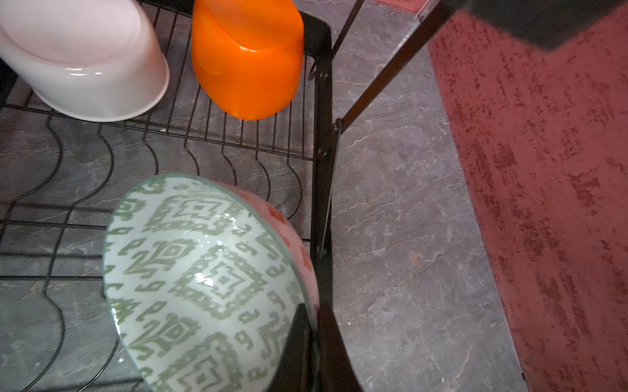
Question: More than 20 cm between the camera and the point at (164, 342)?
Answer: no

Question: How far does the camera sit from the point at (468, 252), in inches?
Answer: 13.3 in or so.

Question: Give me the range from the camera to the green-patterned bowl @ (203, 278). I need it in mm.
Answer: I'd estimate 146 mm.

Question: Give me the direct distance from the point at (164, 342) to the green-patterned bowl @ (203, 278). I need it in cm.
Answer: Best guess: 3.7 cm.

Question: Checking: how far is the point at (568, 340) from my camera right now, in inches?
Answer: Around 12.4 in.

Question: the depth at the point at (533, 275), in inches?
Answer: Close to 13.8 in.

